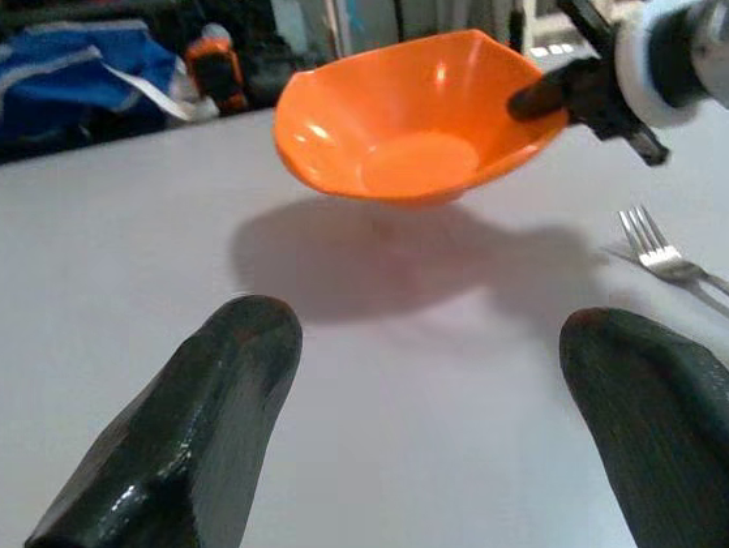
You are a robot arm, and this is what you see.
Find the distance between the spot at column 251, row 285 and the camera. [millimeters]
376 mm.
Please identify which of the spot at column 510, row 377 and the spot at column 385, row 51 is nearest the camera.
The spot at column 510, row 377.
what depth is the spot at column 484, row 110 at
[millimeters]
390 mm.
Tell me how far it is between the spot at column 251, row 285 and the spot at column 484, row 110. [millimeters]
213 mm.
the spot at column 374, row 316 further than 800 mm from cam
Reply YES or NO.
NO.
Camera-to-spot at column 526, row 248 range, in millimeters?
355 mm.
